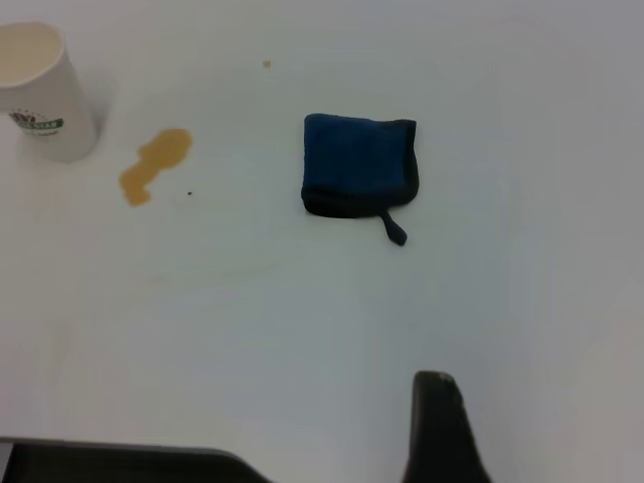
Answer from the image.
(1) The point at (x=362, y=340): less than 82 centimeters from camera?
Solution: yes
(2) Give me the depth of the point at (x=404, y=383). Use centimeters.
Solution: 48.6 centimeters, roughly.
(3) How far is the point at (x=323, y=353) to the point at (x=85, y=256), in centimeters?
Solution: Approximately 24.0 centimeters.
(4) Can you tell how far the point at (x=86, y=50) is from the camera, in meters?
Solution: Estimated at 0.716 meters.
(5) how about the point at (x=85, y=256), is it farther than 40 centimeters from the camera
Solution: yes
